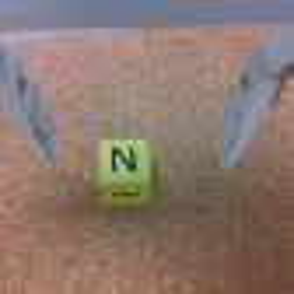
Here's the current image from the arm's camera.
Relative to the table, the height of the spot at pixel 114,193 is 2.2cm.
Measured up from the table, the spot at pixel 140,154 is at 3.7cm.
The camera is 24.3cm above the table.
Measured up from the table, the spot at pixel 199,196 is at 0.0cm.
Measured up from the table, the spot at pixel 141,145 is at 3.6cm.
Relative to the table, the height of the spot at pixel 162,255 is 0.0cm.
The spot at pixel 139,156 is 3.7cm above the table.
